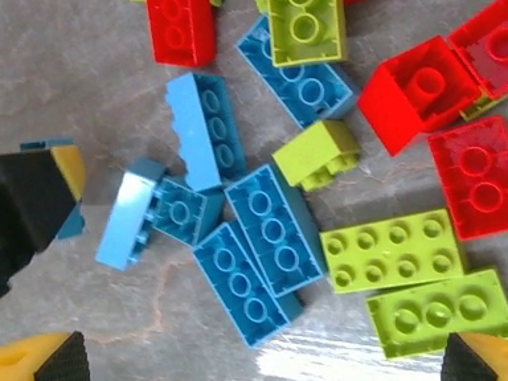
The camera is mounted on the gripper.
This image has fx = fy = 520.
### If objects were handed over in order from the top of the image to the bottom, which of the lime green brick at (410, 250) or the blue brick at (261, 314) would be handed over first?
the lime green brick

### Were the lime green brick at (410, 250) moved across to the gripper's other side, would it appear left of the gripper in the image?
yes

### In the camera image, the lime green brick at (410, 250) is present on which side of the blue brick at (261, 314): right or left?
right

